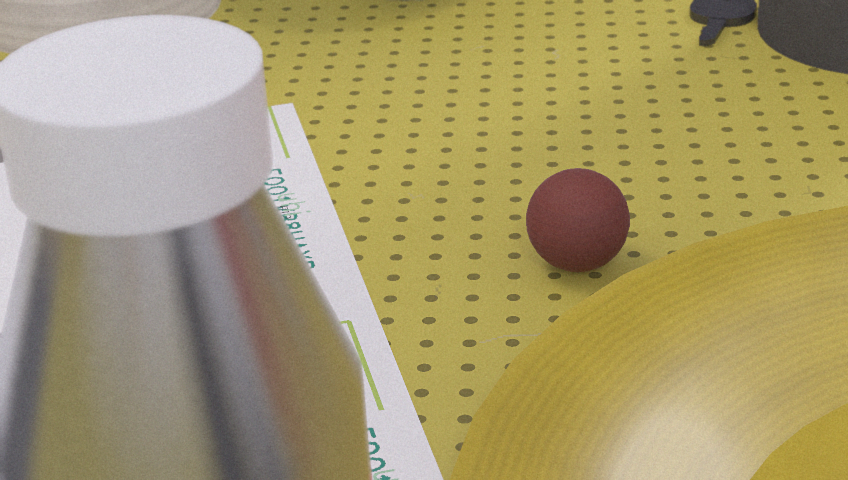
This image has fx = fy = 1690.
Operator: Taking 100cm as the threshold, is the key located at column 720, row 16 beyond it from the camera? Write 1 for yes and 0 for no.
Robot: 0
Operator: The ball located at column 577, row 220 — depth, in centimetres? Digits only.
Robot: 40.5
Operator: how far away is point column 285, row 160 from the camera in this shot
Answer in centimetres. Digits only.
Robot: 48.2
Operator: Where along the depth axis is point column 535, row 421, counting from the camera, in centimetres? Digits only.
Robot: 33.8
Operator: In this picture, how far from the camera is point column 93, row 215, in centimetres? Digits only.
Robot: 18.0
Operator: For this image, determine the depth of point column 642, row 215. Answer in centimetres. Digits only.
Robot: 44.4
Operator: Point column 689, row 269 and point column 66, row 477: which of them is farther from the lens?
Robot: point column 689, row 269
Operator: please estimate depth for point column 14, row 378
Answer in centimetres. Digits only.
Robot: 19.4
